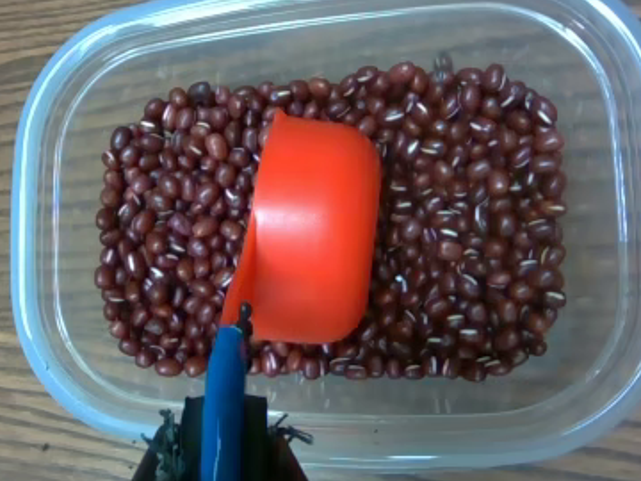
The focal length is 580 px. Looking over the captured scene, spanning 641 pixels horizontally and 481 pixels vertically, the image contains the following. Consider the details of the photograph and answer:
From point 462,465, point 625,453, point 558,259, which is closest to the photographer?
point 462,465

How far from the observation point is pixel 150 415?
0.141 meters

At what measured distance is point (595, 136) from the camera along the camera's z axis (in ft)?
0.474

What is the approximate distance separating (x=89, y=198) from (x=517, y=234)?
12.4 cm

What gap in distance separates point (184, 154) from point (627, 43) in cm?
11.4

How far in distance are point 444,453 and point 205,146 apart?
105mm

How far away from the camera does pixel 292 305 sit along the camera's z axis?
141 mm

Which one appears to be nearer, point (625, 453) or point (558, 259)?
point (558, 259)

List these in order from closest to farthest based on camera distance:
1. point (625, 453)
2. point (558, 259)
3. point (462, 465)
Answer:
point (462, 465) < point (558, 259) < point (625, 453)

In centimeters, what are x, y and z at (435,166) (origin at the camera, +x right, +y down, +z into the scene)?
(3.1, -2.1, 16.8)

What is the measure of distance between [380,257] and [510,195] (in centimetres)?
3.9

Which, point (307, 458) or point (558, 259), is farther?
point (558, 259)

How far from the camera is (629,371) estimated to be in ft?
0.410

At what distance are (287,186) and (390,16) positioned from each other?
0.051 metres

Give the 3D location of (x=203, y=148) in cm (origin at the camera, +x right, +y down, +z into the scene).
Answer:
(-3.5, -2.8, 17.1)

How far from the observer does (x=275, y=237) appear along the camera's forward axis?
0.136 metres

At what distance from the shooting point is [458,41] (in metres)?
0.155

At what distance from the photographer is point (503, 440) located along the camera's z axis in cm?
13.1

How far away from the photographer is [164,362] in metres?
0.170

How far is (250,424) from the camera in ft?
0.263

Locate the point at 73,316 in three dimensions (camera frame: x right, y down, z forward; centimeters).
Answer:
(-7.0, 2.2, 15.7)

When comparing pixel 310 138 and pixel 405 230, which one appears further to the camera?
pixel 405 230

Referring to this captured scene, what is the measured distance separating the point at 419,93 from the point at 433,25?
0.022 m
